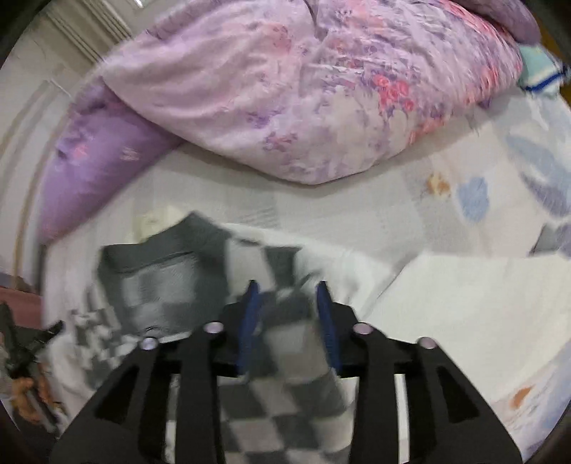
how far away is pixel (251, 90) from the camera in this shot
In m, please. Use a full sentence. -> Along the camera's viewing axis, pixel (251, 90) is 0.234 m out.
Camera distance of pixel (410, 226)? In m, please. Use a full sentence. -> The depth of pixel (410, 226) is 0.233 m.
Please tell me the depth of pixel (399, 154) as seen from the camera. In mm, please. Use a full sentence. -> Measured from the camera, pixel (399, 154) is 257 mm away.
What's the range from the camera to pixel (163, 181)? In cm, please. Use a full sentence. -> The distance from the camera to pixel (163, 181) is 32.2 cm.
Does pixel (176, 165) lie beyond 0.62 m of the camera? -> No.
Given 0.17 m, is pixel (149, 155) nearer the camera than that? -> No.
